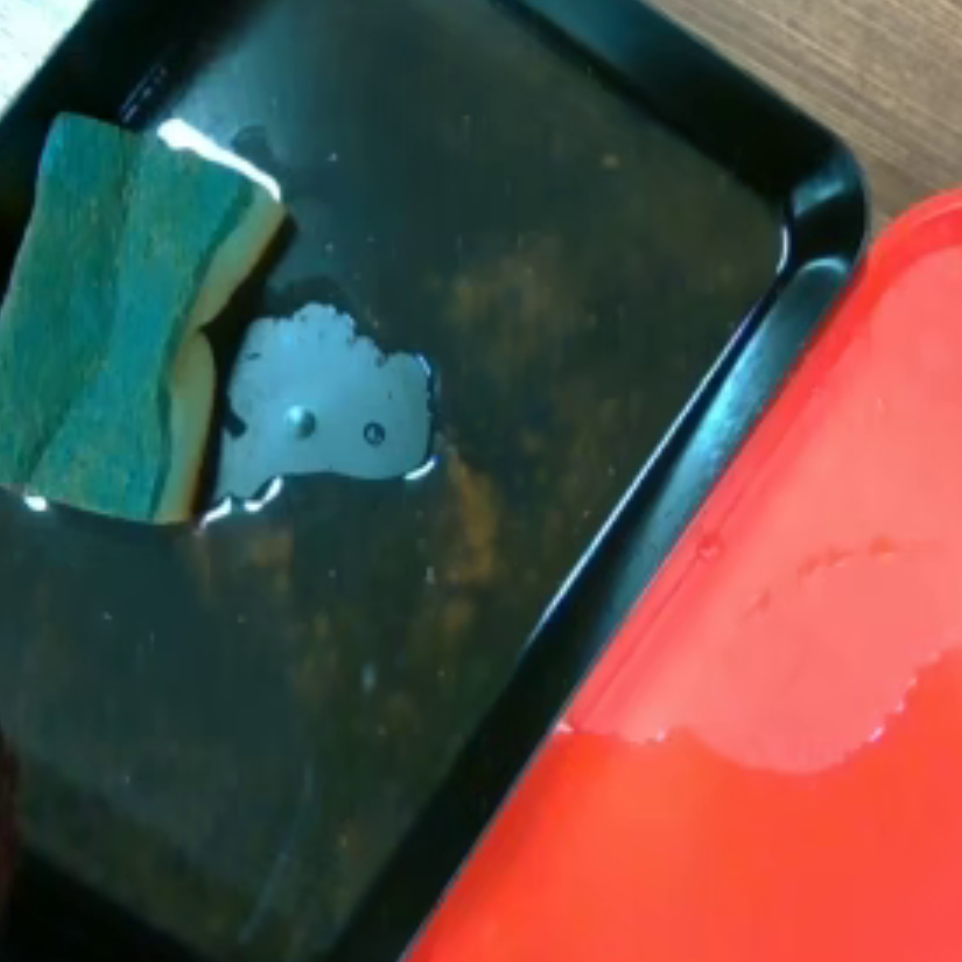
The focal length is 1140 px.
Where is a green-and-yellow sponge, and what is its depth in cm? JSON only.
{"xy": [78, 414], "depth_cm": 27.2}
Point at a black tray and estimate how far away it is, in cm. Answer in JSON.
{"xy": [274, 676], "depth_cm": 29.6}
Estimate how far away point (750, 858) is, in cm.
30.7
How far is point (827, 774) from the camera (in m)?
0.312
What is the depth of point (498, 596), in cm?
30.5
